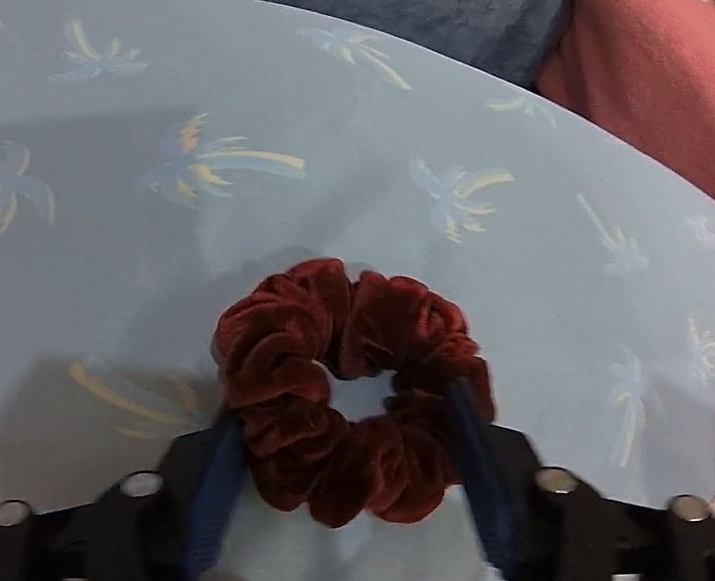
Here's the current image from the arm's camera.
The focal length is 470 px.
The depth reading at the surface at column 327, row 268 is 0.129 meters.
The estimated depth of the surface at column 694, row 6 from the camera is 0.455 meters.
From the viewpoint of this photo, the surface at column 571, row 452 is 0.152 meters away.
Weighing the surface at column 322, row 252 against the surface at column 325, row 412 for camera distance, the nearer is the surface at column 325, row 412.
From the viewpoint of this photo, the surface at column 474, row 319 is 0.162 meters away.
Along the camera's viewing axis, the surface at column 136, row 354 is 0.121 meters out.
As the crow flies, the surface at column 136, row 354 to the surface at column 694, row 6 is 0.767 meters.
